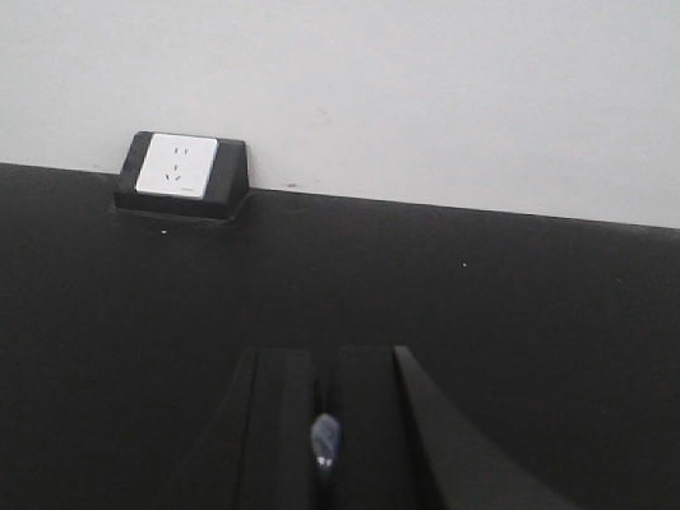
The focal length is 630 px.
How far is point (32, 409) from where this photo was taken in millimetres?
499

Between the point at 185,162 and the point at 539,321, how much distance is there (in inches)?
17.61

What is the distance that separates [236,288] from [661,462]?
392 mm

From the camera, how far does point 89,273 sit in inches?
25.74

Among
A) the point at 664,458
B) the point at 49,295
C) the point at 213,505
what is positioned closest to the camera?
the point at 213,505

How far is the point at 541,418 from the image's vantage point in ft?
1.656

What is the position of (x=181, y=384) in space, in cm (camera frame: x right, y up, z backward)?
(-13.1, -10.7, -52.5)

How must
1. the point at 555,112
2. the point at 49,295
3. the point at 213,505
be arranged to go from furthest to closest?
the point at 555,112 → the point at 49,295 → the point at 213,505

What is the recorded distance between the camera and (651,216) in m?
0.753

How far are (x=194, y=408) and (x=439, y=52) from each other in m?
0.449

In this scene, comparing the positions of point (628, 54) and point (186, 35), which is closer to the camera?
point (628, 54)

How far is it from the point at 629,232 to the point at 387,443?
73.2 cm

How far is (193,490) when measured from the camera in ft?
0.270

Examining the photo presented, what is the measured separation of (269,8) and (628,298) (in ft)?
1.589

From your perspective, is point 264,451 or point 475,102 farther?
point 475,102

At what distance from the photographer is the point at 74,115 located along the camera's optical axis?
80.6 cm

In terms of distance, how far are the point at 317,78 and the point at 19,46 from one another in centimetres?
37.4

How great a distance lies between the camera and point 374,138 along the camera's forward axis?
2.484 ft

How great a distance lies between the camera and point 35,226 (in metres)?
0.731

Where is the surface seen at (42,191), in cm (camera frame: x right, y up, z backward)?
(-38.1, 8.1, -80.3)

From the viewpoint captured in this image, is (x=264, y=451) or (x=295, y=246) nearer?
(x=264, y=451)

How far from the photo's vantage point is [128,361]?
54.7 centimetres

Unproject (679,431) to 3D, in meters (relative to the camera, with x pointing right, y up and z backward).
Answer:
(0.259, -0.134, -0.499)
